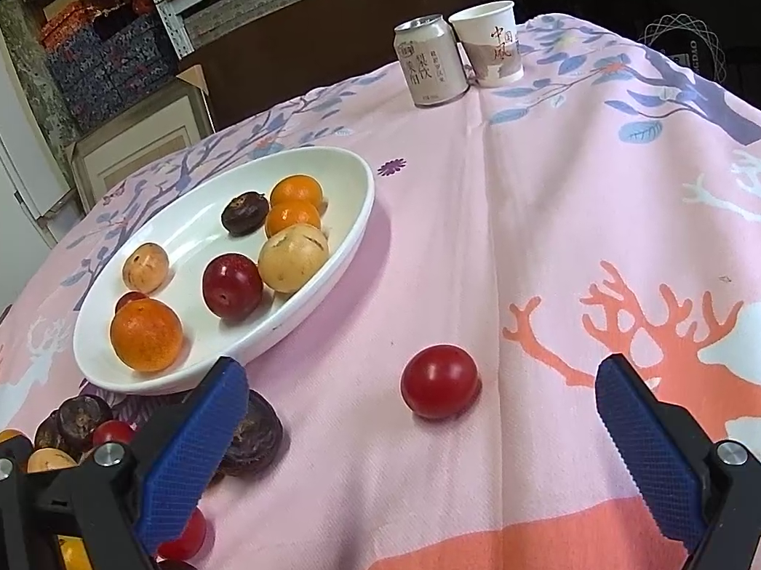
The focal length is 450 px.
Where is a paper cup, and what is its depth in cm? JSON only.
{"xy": [492, 40], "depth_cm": 42.8}
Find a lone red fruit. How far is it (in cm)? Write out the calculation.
Pixel: (439, 382)
Edge pixels: (402, 395), (478, 371)
Size in the image = √((478 - 402)² + (395 - 371)²) = 80 px
Actual size ≈ 3.1 cm
Depth = focal length × actual size / size in the image = 450 × 3.1 / 80 = 17.4 cm
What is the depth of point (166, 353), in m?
0.225
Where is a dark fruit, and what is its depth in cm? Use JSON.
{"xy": [252, 432], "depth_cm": 17.0}
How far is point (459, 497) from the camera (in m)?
0.140
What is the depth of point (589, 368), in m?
0.164
